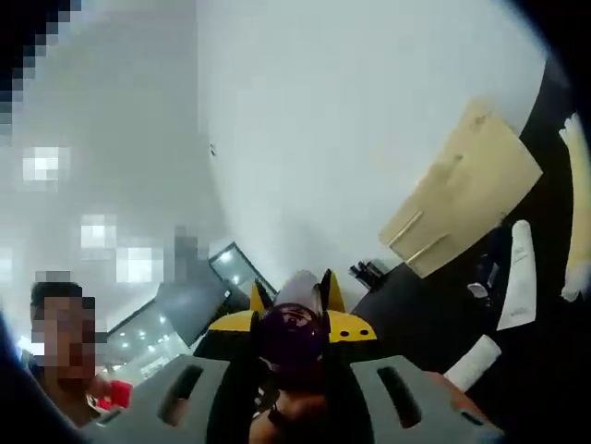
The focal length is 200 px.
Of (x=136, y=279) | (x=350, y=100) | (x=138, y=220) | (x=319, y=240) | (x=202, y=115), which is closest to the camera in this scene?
(x=350, y=100)

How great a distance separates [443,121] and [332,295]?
45.7cm

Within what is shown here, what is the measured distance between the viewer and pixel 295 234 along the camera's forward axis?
1.191 metres

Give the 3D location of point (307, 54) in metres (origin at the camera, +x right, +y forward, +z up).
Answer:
(0.045, 0.454, 0.536)

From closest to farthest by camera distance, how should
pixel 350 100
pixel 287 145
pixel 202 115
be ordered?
1. pixel 350 100
2. pixel 287 145
3. pixel 202 115

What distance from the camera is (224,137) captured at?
1215 millimetres

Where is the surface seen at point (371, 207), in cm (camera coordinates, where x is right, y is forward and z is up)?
(27.0, 64.1, 4.9)

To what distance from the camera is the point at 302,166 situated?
805mm

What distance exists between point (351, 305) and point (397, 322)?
3.097 feet

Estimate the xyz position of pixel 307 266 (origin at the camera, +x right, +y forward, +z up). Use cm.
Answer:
(9.8, 132.5, -31.2)

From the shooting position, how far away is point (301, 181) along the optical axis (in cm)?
86.6

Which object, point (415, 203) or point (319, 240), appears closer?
point (415, 203)

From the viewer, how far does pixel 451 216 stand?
0.267 metres

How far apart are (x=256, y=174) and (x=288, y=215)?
0.325 m

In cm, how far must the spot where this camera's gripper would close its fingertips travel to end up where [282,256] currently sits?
150.3

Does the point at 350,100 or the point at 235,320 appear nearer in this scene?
the point at 235,320

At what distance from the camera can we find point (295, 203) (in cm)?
100.8

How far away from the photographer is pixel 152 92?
915 mm

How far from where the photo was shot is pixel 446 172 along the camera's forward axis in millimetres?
310

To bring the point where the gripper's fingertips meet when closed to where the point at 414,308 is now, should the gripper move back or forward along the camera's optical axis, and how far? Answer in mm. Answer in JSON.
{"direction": "forward", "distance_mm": 160}

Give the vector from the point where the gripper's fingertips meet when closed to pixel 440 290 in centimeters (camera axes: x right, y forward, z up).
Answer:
(23.5, 11.6, -6.1)

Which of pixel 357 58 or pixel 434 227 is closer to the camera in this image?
pixel 434 227

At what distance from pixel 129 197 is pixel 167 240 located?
0.805 metres

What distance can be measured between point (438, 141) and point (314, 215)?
25.93 inches

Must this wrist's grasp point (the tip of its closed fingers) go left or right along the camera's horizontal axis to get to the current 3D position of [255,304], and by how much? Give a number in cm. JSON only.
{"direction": "left", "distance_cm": 4.3}

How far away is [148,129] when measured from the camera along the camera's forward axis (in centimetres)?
108.5

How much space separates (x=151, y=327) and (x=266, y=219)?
247.9 centimetres
